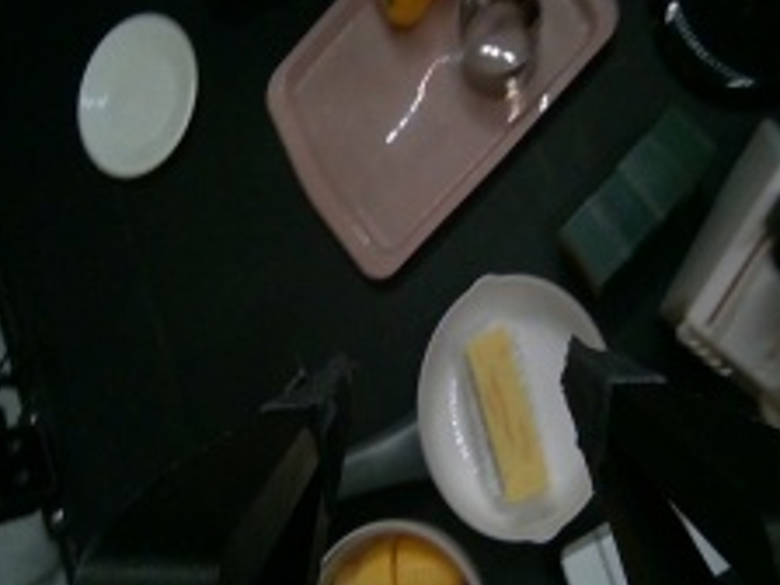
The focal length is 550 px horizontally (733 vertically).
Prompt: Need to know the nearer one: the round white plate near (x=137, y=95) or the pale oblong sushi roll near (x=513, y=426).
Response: The pale oblong sushi roll.

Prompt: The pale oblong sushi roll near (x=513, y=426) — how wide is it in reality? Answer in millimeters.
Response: 26 mm.

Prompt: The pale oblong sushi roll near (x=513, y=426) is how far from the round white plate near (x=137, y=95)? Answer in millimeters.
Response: 362 mm.

